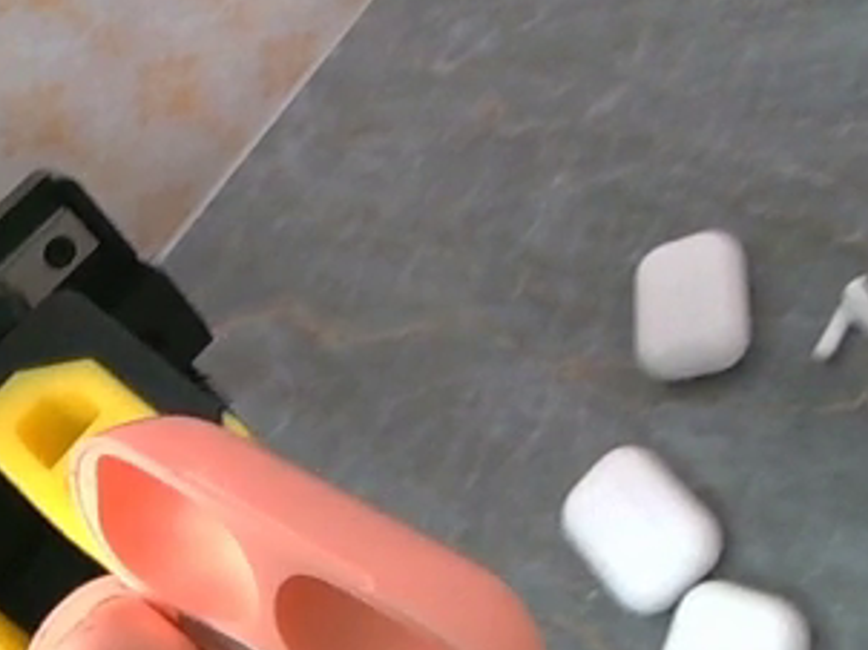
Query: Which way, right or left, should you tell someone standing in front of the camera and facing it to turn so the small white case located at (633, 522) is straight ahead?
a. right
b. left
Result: b. left
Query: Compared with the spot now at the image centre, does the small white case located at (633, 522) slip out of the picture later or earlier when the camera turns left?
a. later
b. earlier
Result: b. earlier
